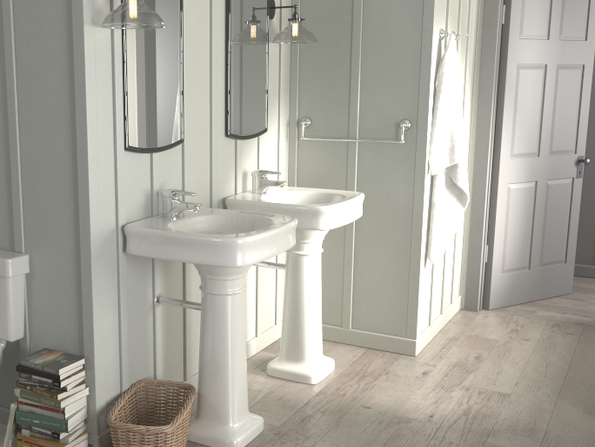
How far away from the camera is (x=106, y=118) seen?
2.81 m

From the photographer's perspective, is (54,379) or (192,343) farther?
(192,343)

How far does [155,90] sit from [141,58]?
152 mm

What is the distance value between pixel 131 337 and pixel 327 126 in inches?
68.0

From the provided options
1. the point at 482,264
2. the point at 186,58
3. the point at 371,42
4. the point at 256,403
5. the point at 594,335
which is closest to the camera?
the point at 186,58

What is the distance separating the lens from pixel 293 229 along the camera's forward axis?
311 centimetres

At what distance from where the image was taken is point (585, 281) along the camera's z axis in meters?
5.94

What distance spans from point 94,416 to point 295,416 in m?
0.92

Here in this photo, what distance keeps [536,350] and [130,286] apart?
2.42 metres

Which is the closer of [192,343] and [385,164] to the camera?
[192,343]

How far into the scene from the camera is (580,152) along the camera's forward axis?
539 cm

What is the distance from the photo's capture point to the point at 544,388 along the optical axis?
3865 mm

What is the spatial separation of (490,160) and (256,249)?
2.55 meters

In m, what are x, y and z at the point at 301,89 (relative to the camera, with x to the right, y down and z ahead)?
(0.02, -0.73, 4.25)

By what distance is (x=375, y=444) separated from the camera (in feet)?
10.4

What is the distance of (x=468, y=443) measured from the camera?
10.6ft

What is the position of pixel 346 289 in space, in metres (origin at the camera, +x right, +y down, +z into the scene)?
(0.27, 0.37, 4.32)

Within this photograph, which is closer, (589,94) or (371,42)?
(371,42)

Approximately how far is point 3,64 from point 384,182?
82.2 inches

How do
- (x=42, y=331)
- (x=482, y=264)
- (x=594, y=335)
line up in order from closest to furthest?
(x=42, y=331) → (x=594, y=335) → (x=482, y=264)

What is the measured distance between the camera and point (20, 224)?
2903 mm

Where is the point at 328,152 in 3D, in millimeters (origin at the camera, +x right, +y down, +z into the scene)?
(164, -387, 4249)

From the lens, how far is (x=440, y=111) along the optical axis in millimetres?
4043
